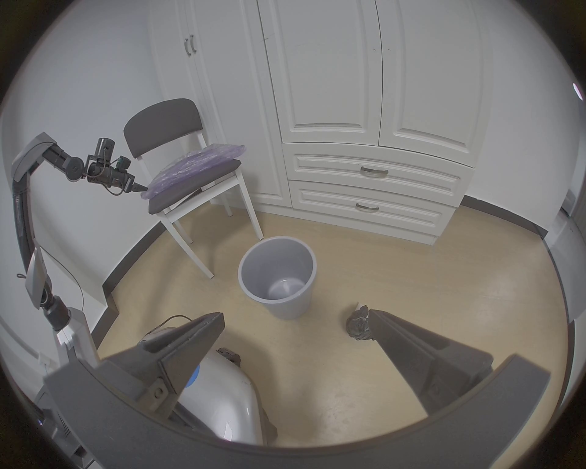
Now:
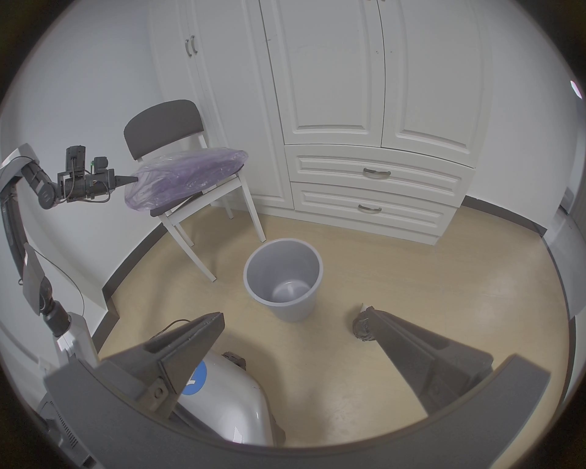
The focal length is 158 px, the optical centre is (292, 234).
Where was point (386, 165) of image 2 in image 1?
[384, 163]
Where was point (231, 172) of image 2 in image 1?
[230, 169]
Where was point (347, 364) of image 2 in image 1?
[340, 362]
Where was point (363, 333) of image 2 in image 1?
[356, 332]
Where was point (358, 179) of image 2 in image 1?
[355, 178]
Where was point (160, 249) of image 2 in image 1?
[159, 246]
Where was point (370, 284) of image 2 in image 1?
[366, 283]
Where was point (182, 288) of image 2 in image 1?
[180, 284]
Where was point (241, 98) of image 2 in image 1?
[239, 96]
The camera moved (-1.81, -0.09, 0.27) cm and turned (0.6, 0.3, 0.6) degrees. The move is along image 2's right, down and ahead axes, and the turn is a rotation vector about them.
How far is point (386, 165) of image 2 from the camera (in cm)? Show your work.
Same point in image 1: (384, 163)
Lens distortion: too large to triangulate
Depth ≈ 52.3 cm
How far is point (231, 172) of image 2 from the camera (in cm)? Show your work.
Same point in image 1: (230, 169)
Lens distortion: too large to triangulate
Depth ≈ 54.2 cm
